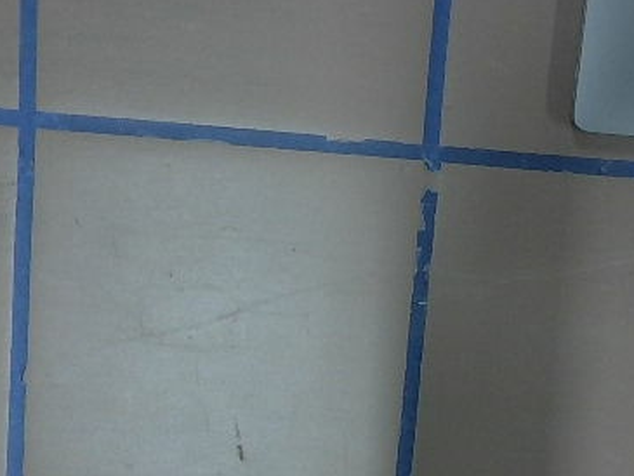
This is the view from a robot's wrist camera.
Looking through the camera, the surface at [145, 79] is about 0.482 metres away.
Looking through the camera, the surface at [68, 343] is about 0.503 metres away.
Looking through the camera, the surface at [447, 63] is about 0.468 metres away.
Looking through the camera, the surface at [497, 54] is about 0.466 metres away.
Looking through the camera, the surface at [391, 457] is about 0.498 metres away.
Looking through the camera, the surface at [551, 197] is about 0.473 metres away.
